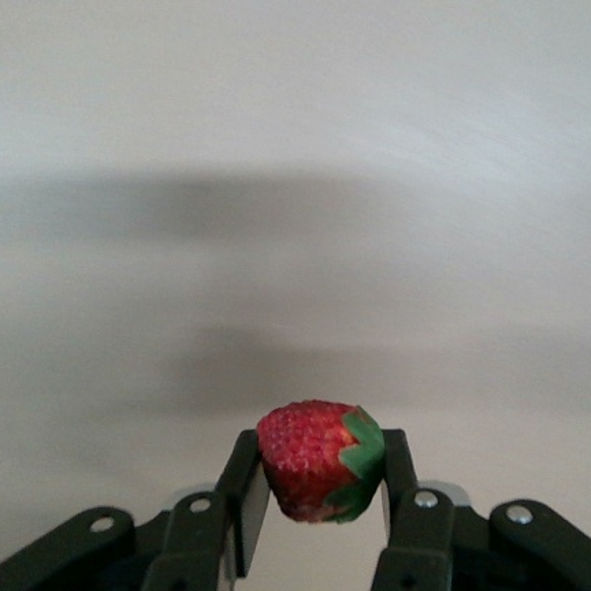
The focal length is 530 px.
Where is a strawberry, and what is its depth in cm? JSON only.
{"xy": [318, 460], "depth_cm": 13.5}
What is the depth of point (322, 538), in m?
0.269
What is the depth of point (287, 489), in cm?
13.7
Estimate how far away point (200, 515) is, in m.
0.113
